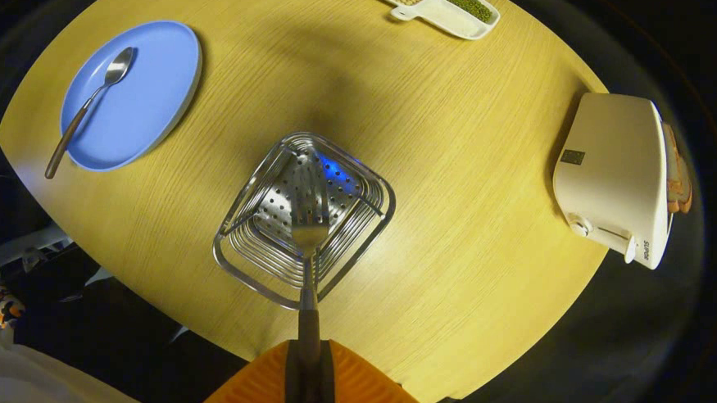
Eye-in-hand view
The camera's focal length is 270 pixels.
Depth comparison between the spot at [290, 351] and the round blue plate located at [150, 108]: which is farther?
round blue plate located at [150, 108]
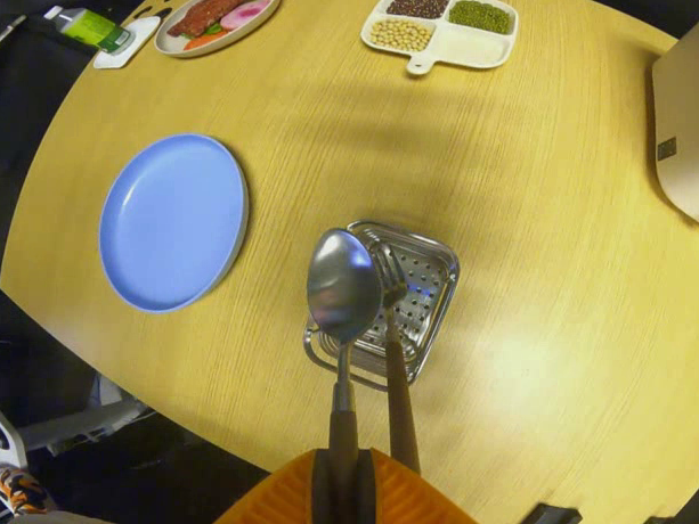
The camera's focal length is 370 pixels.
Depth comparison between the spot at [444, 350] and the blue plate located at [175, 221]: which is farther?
blue plate located at [175, 221]
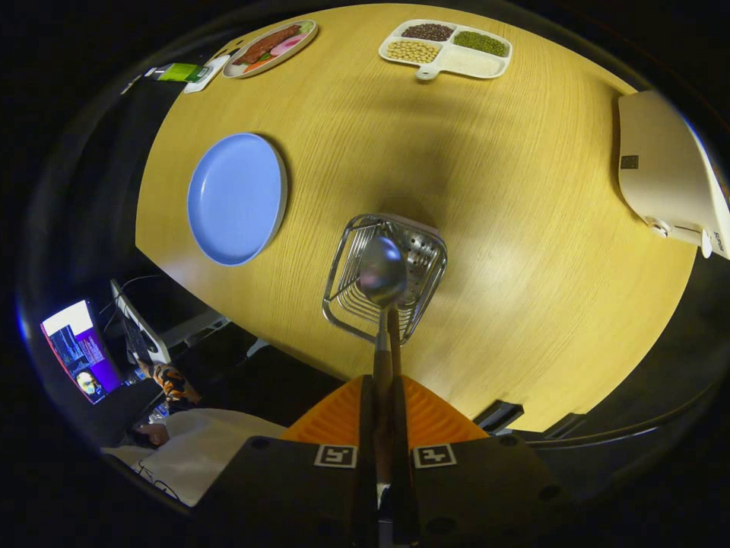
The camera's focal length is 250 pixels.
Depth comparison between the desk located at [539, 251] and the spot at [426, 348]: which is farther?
spot at [426, 348]
